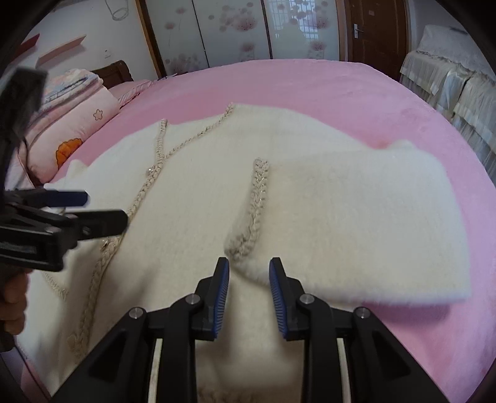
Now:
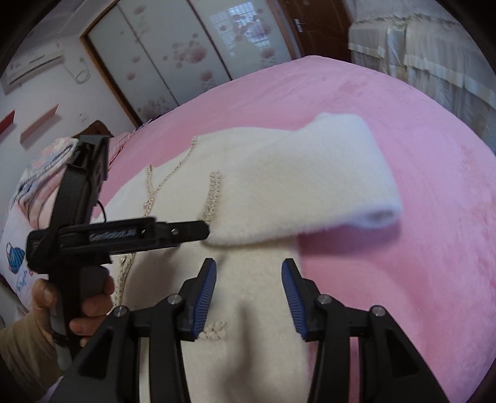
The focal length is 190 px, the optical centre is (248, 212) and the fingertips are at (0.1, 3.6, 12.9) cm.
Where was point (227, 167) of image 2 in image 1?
[277, 158]
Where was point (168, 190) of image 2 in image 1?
[184, 160]
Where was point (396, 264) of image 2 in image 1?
[436, 343]
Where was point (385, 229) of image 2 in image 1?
[441, 307]
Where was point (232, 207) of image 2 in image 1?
[283, 223]
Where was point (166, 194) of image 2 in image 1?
[181, 165]
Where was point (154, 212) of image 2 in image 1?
[160, 186]
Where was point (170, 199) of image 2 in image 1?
[186, 174]
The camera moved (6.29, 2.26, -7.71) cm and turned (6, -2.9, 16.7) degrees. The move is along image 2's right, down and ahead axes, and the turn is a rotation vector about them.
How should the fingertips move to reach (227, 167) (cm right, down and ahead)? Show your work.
Match in image 1: (277, 158)
Lens distortion: small
Without the rotation = (277, 158) rotated by (-6, 2.9, -16.7) degrees = (272, 171)
Parallax in x = 272 - 227 = 45 px
Pixels from centre = 272 - 248 = 24 px
Depth = (focal length * move right - pixels from centre * move ahead) / parallax = (190 * 6.29 - 24 * (-7.71)) / 45 = (1195.1 - (-185.04)) / 45 = 1380.14 / 45 = 30.7 cm
Right of the camera ~ -3.6 cm
Down from the camera ~ -7.5 cm
From the fingertips = (right, down, depth) - fingertips = (-3.6, -7.5, 30.7) - (0.1, 3.6, 12.9) = (-3.7, -11.1, 17.8) cm
Between the fingers? no
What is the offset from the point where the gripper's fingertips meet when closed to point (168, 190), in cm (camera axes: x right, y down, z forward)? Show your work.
Match in image 1: (184, 160)
Lens distortion: too large to triangulate
Estimated depth ~ 33.1 cm
Right of the camera ~ -15.0 cm
Down from the camera ~ -4.2 cm
From the fingertips = (right, down, depth) - fingertips = (-15.0, -4.2, 33.1) - (0.1, 3.6, 12.9) = (-15.1, -7.8, 20.2) cm
Between the fingers? no
